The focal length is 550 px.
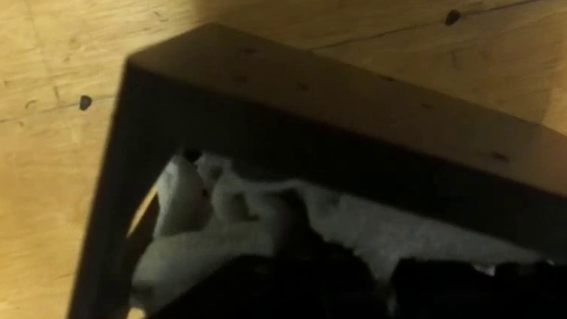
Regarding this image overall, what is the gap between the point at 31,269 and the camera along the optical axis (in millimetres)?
238

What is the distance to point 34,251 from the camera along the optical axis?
0.772 ft

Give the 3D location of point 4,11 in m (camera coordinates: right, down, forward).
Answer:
(-0.108, -0.057, 0.207)

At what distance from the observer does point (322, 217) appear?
142 mm

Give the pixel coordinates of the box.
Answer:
[223, 112]

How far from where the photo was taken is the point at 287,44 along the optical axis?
21.2cm

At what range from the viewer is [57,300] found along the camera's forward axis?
0.793ft

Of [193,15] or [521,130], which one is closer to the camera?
[521,130]

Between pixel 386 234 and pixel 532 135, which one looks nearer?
pixel 386 234

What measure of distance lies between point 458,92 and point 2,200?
0.633ft

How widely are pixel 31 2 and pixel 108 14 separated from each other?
0.030 meters

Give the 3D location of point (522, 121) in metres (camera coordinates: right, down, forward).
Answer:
(0.091, -0.015, 0.215)

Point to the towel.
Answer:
(204,252)

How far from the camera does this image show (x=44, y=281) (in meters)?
0.239

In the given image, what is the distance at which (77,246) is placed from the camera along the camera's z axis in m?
0.235

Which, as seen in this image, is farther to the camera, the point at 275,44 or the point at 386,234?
the point at 275,44

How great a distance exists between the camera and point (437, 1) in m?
0.209

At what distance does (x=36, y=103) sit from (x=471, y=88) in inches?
6.81

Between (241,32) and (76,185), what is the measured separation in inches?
3.72
